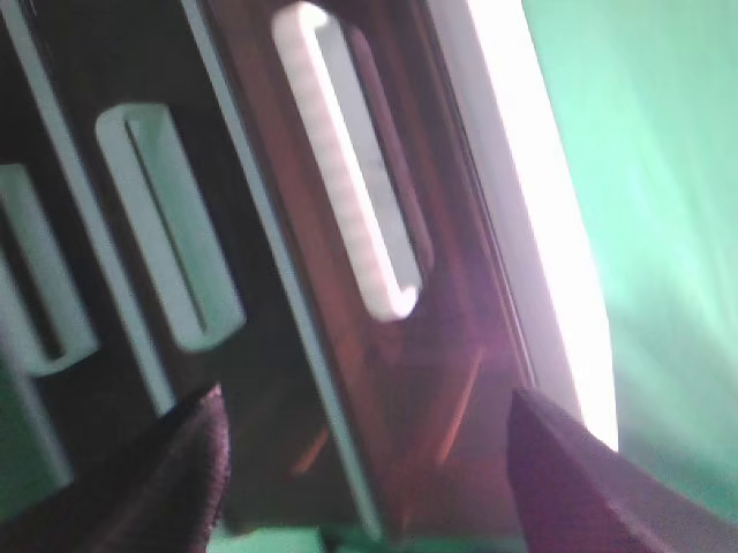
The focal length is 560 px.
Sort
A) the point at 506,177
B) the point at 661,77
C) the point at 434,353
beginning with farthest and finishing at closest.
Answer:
1. the point at 661,77
2. the point at 434,353
3. the point at 506,177

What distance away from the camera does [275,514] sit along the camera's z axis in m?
0.27

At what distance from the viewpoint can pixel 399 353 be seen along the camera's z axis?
0.758 feet

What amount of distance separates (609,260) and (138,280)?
31.4 centimetres

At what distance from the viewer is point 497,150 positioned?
0.625 ft

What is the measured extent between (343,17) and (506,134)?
71mm

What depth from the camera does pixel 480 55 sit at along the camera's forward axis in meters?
0.18

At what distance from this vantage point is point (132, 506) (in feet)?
0.24

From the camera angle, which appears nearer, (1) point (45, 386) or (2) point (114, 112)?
(2) point (114, 112)

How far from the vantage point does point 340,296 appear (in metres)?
0.23

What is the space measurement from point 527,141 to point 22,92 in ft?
0.73

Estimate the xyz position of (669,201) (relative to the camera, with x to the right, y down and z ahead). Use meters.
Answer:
(0.199, -0.037, 0.382)

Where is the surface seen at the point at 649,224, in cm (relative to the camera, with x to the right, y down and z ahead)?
(19.1, -2.2, 39.1)

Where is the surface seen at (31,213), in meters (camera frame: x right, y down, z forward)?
(-0.161, -0.020, 0.271)

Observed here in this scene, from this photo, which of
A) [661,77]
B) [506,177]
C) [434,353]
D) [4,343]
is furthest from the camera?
[661,77]

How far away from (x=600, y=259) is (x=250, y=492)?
11.22 inches

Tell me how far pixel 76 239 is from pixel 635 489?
0.26 metres

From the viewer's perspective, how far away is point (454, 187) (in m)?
0.20

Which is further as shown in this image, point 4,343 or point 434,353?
point 4,343

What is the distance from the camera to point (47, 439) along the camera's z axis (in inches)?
12.04

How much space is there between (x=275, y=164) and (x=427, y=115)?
0.207ft

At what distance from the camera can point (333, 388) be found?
24.0cm

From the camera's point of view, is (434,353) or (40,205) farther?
(40,205)
